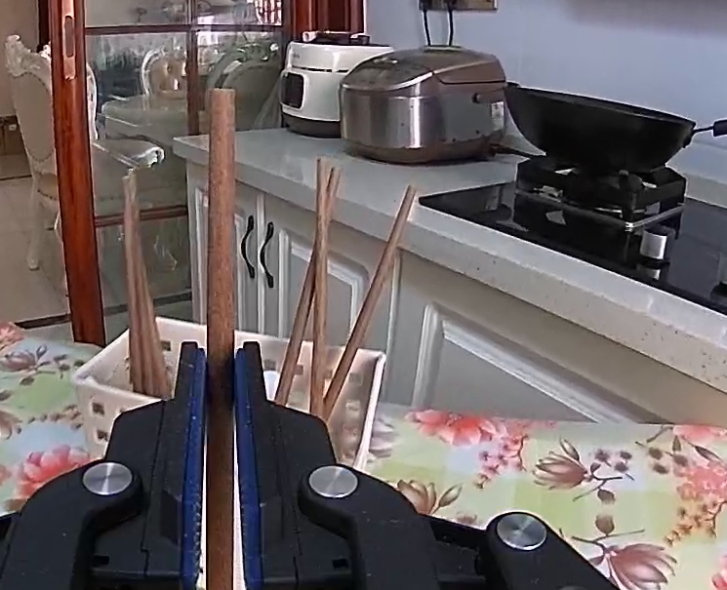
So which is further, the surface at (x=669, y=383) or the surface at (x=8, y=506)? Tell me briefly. It's the surface at (x=669, y=383).
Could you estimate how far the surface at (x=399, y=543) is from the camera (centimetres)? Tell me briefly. 7.5 centimetres from the camera.
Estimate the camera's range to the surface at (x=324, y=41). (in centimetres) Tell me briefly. I'd say 134.7 centimetres.
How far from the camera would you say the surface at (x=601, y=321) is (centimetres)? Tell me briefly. About 56.9 centimetres from the camera.
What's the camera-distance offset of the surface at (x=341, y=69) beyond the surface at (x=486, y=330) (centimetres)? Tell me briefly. Estimated 59.9 centimetres.
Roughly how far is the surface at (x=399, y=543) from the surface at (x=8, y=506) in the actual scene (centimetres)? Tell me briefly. Around 40.8 centimetres, point to point.
